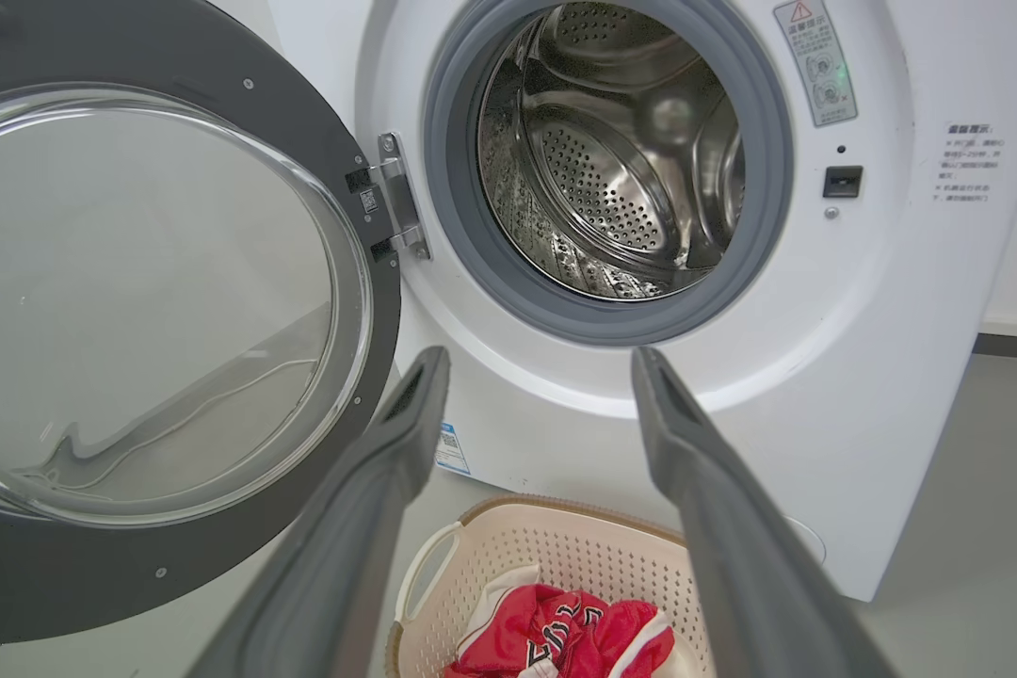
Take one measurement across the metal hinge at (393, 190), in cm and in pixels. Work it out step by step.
Actual size: about 12.2 cm
Edge pixels: (378, 135), (410, 248)
Size in the image = sqrt((410 - 378)^2 + (248 - 135)^2) = 117 px
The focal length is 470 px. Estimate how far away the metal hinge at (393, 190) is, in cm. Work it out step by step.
Depth = focal length * actual size / size in the image = 470 * 12.2 / 117 = 49.0 cm
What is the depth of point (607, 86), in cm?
71.0
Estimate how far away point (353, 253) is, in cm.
48.0
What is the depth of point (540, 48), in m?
0.727
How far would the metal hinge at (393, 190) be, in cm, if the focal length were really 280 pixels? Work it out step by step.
Depth = focal length * actual size / size in the image = 280 * 12.2 / 117 = 29.2 cm
